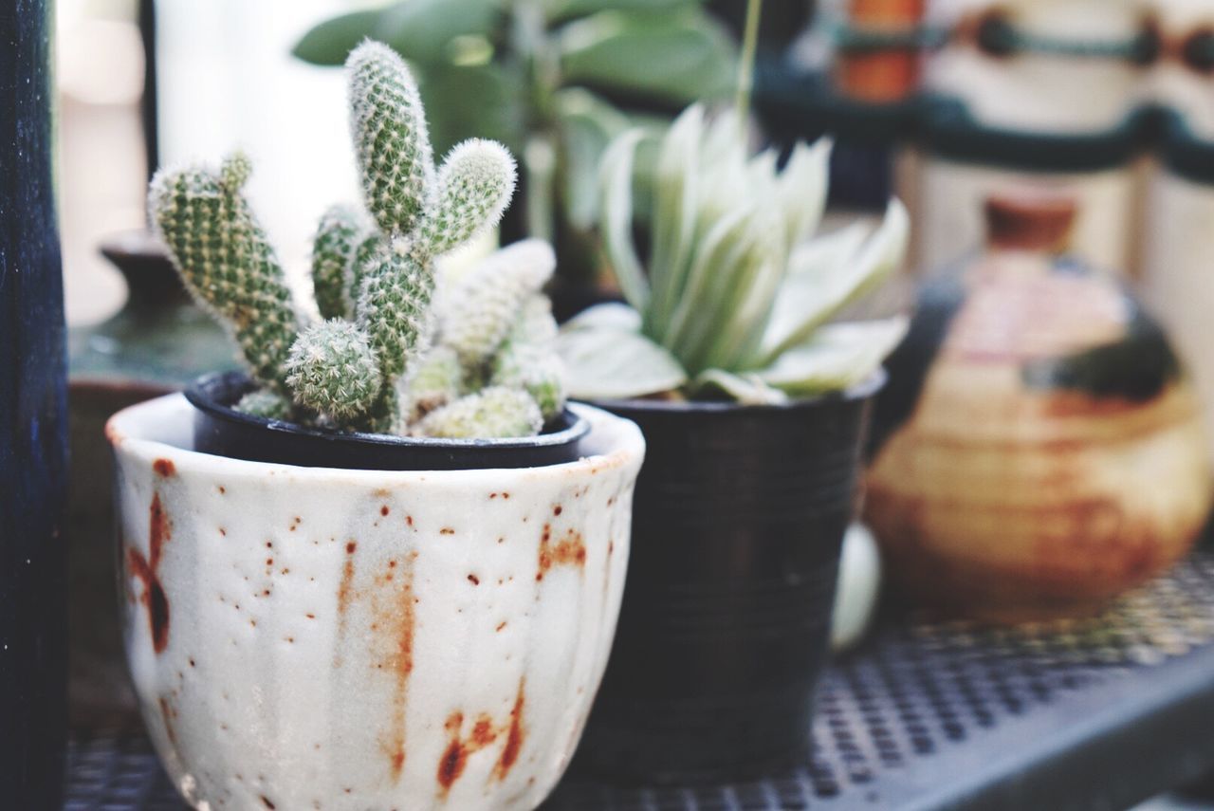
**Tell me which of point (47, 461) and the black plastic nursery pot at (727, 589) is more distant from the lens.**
The black plastic nursery pot at (727, 589) is further.

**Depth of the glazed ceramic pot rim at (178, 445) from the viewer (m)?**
It's 0.401 m away.

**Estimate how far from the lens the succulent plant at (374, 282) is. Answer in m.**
About 0.370 m from the camera.

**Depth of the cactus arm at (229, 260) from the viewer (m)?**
I'd estimate 0.385 m.

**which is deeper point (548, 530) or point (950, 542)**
That would be point (950, 542).

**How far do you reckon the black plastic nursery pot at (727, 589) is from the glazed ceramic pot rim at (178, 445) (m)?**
Approximately 0.126 m.

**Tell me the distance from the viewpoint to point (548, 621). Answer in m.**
It's about 0.375 m away.

